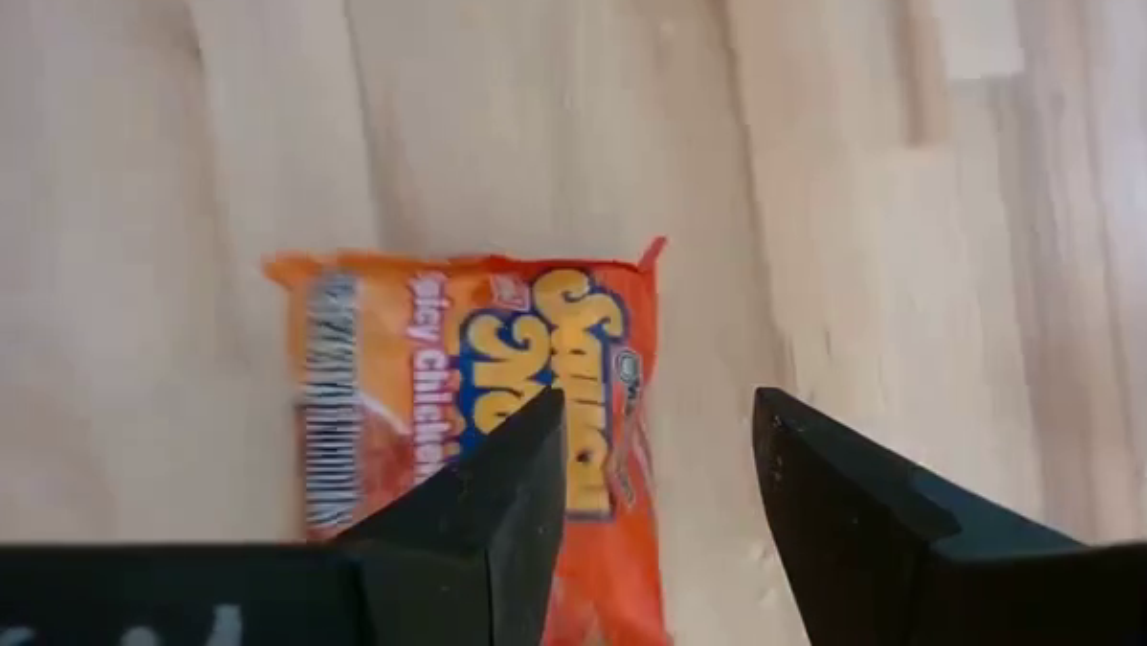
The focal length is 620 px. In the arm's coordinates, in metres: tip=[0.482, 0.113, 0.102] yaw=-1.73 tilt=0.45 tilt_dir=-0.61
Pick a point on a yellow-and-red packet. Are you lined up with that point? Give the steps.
Yellow-and-red packet: pixel (431, 340)
Going straight down, the gripper lands at: (592, 378)
Gap right in the picture ≈ -0.045 m
Gap up in the picture ≈ 0.011 m
Picture right, in the arm's axes = (cos(yaw), sin(yaw)) = (cos(-1.73), sin(-1.73)) = (-0.159, -0.987)
Picture up, in the arm's axes = (-sin(yaw), cos(yaw)) = (0.987, -0.159)
Move = gap right × picture right + gap up × picture up = -0.045 × (-0.159, -0.987) + 0.011 × (0.987, -0.159) = (0.018, 0.043) m
Goal = tip + move = (0.482, 0.113) + (0.018, 0.043) = (0.500, 0.156) m
Length of the move = √(0.018² + 0.043²) = 0.047 m
Lined up (within 0.02 m)? 0.047 ≥ 0.02, so no
